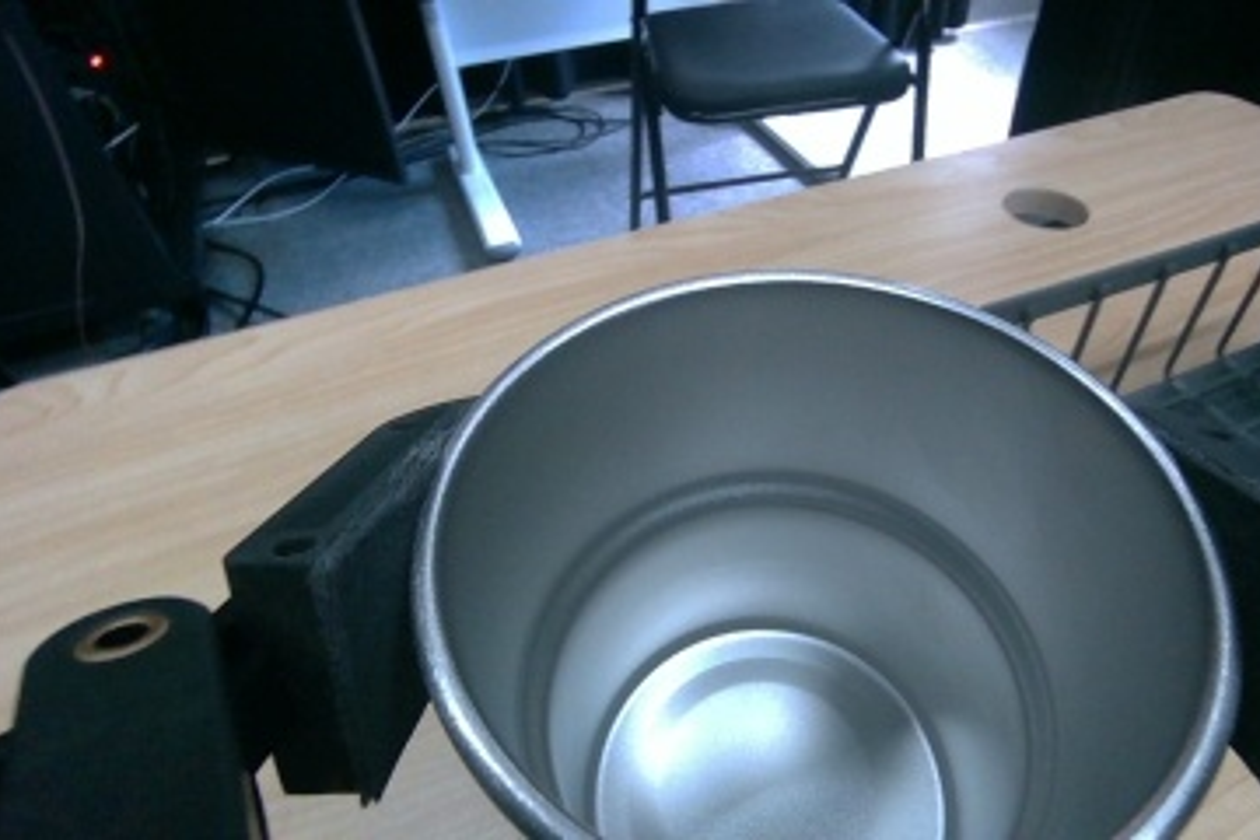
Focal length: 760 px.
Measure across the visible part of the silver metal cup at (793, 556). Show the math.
Physical size ≈ 7.4 cm
Endpoints: (418, 556), (1216, 556)
Size in the image = 1216 - 418 = 798 px
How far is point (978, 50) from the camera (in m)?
2.35
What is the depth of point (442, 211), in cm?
167.6
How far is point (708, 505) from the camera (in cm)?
10.4
